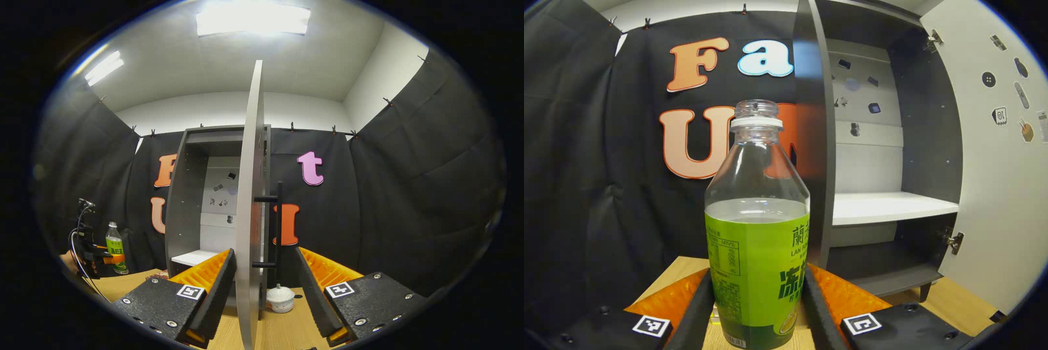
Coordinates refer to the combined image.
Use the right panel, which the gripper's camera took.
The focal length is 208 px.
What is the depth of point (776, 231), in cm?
9.5
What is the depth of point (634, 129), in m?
0.740
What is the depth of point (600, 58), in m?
0.594
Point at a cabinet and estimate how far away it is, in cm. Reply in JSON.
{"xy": [882, 153], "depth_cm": 56.3}
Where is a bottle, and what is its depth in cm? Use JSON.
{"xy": [757, 224], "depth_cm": 9.4}
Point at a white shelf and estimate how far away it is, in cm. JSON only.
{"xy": [892, 206], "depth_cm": 35.0}
